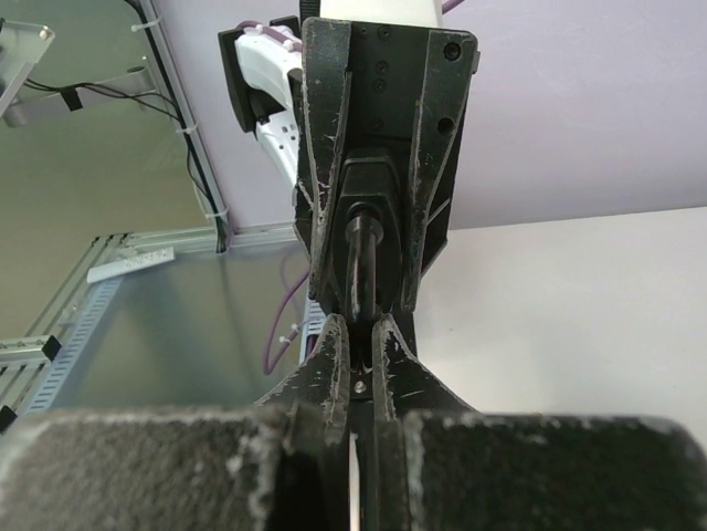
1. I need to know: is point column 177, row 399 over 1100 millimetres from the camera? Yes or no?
no
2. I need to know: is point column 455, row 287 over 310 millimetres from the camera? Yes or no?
yes
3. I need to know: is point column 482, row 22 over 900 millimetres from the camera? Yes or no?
no
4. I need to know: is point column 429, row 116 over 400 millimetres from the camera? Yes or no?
no
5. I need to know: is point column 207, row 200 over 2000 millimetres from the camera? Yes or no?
no
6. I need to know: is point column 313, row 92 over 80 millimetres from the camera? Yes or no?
yes
